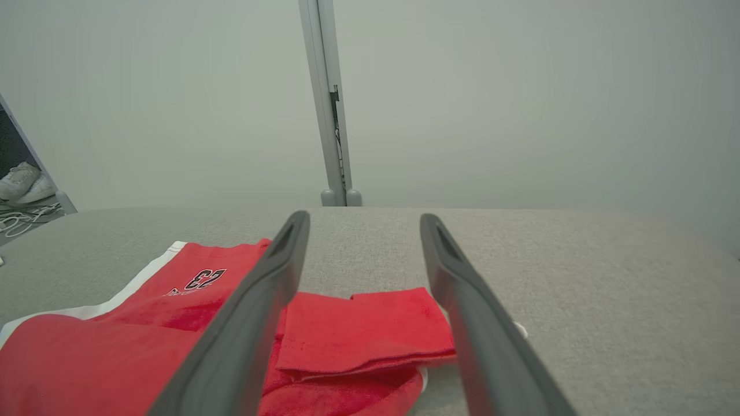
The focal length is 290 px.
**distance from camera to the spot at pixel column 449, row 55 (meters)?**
0.551m

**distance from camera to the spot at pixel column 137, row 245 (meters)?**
0.380m

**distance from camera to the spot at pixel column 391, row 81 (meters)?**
0.596m

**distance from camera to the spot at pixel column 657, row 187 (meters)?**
0.602m

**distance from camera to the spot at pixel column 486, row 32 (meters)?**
0.521m

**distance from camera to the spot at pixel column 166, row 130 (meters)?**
0.747m

